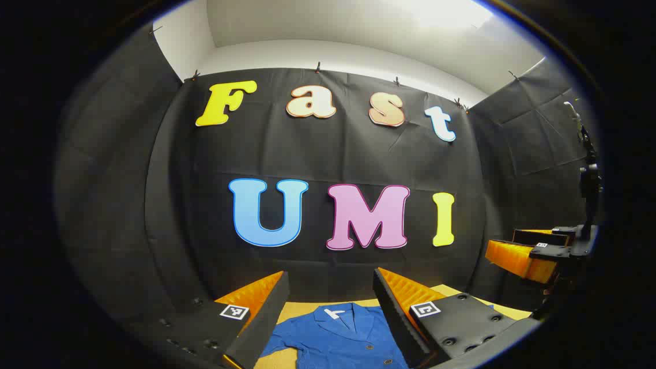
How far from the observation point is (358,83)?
2.808ft

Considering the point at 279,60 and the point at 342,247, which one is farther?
the point at 279,60

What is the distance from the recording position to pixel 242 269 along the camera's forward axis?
709 mm

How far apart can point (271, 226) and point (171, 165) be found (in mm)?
631

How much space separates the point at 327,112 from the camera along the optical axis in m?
0.818

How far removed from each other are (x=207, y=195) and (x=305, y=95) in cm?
73.5

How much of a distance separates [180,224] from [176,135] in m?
0.533

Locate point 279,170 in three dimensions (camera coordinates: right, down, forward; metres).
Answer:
(-0.206, -0.067, 0.770)

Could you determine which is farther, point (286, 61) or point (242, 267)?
point (286, 61)

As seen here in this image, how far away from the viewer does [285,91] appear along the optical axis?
32.45 inches

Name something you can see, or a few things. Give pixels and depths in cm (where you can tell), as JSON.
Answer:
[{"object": "blue button-front jacket", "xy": [342, 341]}, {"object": "yellow tabletop", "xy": [300, 311], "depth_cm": 63.0}, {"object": "black cloth wall", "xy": [328, 160], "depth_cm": 79.1}]

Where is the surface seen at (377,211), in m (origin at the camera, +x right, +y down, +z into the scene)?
(0.216, 0.130, 0.768)

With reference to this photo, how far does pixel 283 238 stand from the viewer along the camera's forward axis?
0.728 metres

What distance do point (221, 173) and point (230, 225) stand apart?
0.904 feet

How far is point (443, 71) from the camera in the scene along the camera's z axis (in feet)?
3.347

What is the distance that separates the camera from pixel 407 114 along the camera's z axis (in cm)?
84.7

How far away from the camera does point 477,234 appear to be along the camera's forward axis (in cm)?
78.2

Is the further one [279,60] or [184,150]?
[279,60]
